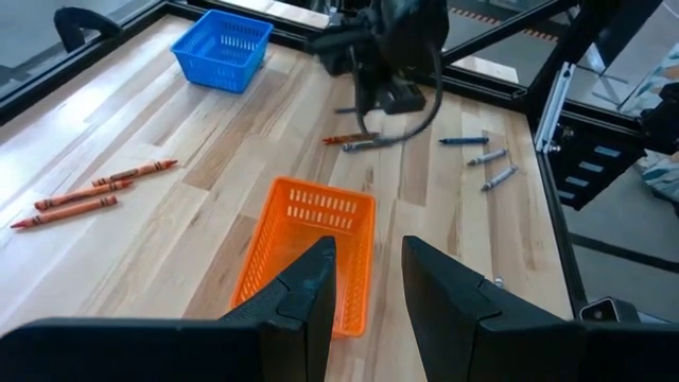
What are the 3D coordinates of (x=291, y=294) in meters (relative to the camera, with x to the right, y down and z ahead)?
(-0.010, 0.019, 0.066)

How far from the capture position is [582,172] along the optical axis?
2.289 ft

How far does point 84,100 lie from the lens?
47.5 cm

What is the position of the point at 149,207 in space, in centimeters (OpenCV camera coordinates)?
(-21.7, 1.5, 38.5)

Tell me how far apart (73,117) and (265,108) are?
0.253 meters

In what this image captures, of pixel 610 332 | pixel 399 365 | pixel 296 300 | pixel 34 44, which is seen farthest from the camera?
pixel 34 44

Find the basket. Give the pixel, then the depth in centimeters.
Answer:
(292, 242), 38.6 centimeters

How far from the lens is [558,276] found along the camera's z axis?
0.423 m

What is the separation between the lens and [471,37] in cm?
58.5

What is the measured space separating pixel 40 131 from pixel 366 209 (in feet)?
1.374

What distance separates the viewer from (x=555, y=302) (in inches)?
15.62

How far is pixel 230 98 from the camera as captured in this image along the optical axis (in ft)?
1.752

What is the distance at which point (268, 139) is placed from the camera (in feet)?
1.606

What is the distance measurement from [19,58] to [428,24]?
233.1 cm

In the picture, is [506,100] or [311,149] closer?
[311,149]

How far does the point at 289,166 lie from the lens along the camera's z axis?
1.522 feet

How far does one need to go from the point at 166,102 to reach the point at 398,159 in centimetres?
35.2

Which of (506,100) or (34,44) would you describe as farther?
(34,44)
